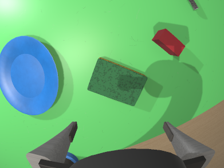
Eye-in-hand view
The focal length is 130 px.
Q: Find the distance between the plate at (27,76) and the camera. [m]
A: About 0.287 meters
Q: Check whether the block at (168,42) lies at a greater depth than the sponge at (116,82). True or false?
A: False
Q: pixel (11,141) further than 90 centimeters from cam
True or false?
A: False
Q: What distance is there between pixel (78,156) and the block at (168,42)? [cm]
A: About 41.3 centimeters
